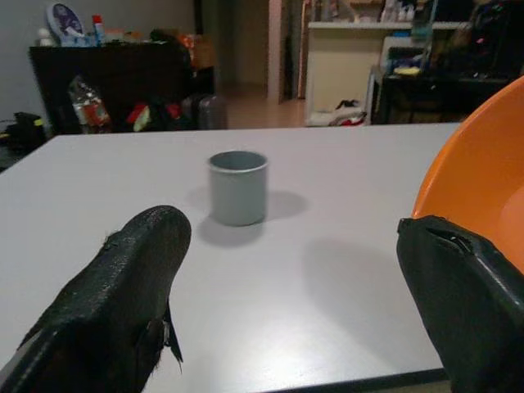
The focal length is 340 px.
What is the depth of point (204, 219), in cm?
43.7
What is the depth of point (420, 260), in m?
0.09
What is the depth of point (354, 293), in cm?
31.7
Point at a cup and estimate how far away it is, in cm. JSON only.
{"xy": [237, 187], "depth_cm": 37.9}
